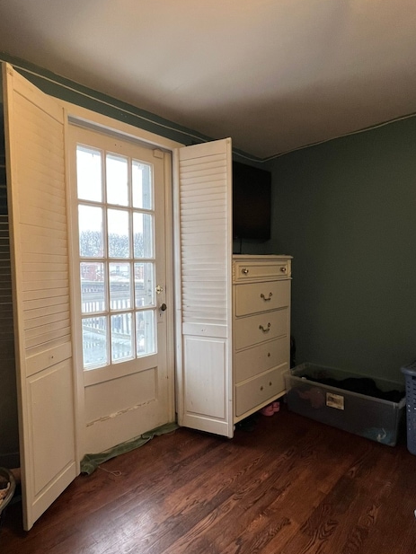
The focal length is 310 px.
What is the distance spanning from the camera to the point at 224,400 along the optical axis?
2126 millimetres

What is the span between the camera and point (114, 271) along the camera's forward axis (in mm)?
1972

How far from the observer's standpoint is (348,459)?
77.7 inches

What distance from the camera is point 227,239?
2.10 meters

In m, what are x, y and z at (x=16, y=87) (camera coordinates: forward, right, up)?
(1.29, -0.82, 0.80)

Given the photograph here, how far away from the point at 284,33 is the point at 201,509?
2298 millimetres

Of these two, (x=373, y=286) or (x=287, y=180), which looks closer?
(x=373, y=286)

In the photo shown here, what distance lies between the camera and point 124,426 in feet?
6.63

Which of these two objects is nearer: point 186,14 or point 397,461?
point 186,14

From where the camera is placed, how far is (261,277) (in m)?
2.40

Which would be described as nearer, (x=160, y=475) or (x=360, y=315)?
(x=160, y=475)

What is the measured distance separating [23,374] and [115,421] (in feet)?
2.85

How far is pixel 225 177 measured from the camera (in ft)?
6.84

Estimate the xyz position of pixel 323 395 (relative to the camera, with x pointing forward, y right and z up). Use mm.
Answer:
(2405, 849, -895)

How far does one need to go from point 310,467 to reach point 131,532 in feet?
3.56

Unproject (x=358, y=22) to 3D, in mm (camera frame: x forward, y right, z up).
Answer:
(1496, 651, 1117)

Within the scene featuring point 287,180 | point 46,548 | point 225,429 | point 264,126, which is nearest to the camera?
point 46,548

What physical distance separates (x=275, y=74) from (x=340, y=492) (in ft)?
7.55

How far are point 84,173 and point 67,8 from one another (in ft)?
2.47

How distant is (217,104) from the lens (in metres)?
2.18

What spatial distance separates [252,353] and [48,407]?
4.62 feet

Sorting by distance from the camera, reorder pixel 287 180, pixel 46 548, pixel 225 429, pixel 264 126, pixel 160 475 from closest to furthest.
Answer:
pixel 46 548 → pixel 160 475 → pixel 225 429 → pixel 264 126 → pixel 287 180

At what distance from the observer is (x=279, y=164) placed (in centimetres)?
318
